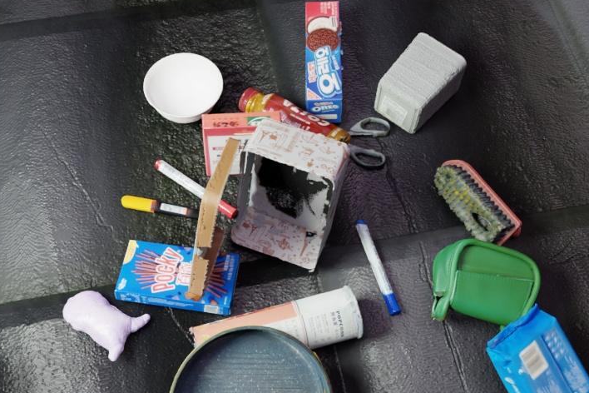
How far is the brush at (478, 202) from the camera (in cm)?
109.4
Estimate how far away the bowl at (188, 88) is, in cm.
116.4
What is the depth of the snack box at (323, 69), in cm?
120.0
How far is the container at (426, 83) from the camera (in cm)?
116.6
